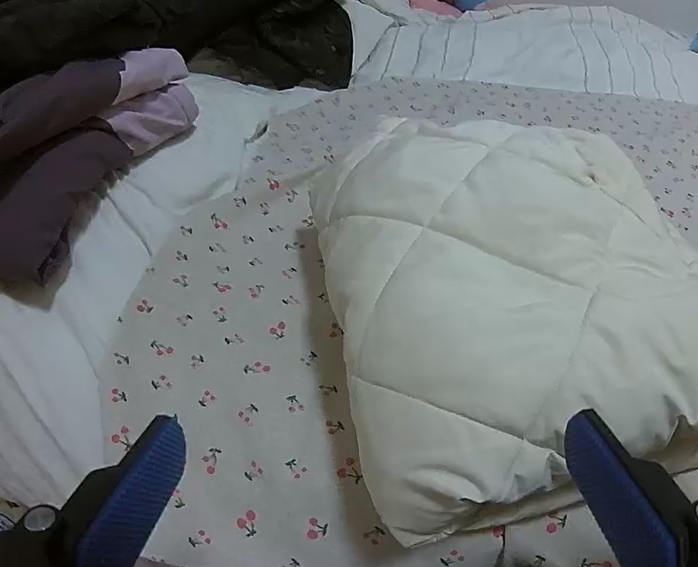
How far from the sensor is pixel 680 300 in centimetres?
20.4

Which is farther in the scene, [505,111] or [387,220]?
[505,111]

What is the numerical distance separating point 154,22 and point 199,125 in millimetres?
145

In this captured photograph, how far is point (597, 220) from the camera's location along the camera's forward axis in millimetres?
252

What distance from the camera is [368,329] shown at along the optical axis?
9.33 inches

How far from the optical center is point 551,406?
18.0cm

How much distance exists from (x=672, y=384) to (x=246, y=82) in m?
0.80

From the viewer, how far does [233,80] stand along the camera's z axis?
0.74 m

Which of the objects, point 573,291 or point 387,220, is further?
point 387,220

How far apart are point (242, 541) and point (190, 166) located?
0.39 m

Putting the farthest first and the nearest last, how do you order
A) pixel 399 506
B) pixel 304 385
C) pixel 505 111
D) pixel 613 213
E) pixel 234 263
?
pixel 505 111 > pixel 234 263 > pixel 304 385 > pixel 613 213 > pixel 399 506

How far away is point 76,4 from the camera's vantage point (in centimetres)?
31.9

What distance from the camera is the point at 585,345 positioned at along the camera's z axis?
0.623ft

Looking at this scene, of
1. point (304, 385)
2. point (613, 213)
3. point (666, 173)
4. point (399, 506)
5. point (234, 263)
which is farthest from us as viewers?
point (666, 173)

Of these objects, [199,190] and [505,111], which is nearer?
[199,190]

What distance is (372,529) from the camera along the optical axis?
0.26 m

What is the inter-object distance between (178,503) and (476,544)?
0.631ft

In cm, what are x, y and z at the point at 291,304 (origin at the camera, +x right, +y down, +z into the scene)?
(-4.8, 1.7, 38.2)

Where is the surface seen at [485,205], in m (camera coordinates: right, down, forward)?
(0.080, -0.046, 0.262)

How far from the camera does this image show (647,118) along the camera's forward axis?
0.64 meters

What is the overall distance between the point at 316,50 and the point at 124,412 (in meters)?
0.70

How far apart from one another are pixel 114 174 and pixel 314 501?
0.37 m

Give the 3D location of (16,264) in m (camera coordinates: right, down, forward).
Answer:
(-0.249, -0.014, 0.282)
